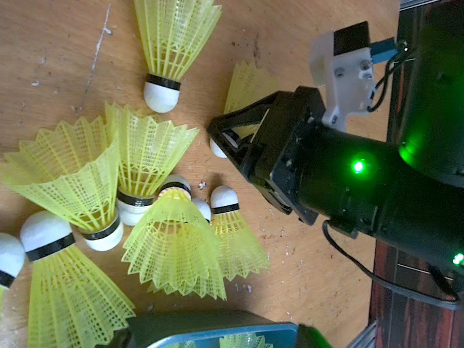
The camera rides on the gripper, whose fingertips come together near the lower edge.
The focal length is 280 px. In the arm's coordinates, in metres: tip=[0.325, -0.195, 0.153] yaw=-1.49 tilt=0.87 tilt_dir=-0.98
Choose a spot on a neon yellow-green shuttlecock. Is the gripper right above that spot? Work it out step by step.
Neon yellow-green shuttlecock: at (81, 307)
Going straight down, the gripper lands at: (72, 252)
Offset right in the image ≈ -0.002 m
Offset up in the image ≈ -0.027 m
Image right, in the arm's axes = (cos(yaw), sin(yaw)) = (cos(-1.49), sin(-1.49)) = (0.081, -0.997)
Image up, in the arm's axes = (-sin(yaw), cos(yaw)) = (0.997, 0.081)
Move = offset right × image right + offset up × image up = -0.002 × (0.081, -0.997) + (-0.027) × (0.997, 0.081) = (-0.027, 0.000) m
Target = tip + move = (0.325, -0.195) + (-0.027, 0.000) = (0.298, -0.195) m
Length of the move = √((-0.027)² + 0.000²) = 0.027 m
Lined up (within 0.02 m)? 0.027 ≥ 0.02, so no
